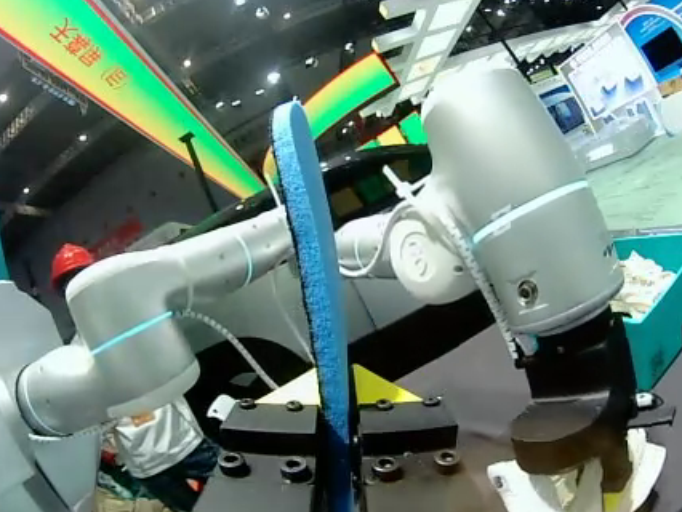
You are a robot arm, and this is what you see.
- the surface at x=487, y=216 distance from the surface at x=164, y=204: 706 cm
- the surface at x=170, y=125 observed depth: 566 cm
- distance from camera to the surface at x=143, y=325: 33 cm
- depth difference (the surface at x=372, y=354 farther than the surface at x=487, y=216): 247 cm
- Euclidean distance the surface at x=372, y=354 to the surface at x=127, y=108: 574 cm
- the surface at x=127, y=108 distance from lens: 479 cm
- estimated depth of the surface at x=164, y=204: 615 cm
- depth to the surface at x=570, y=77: 570 cm
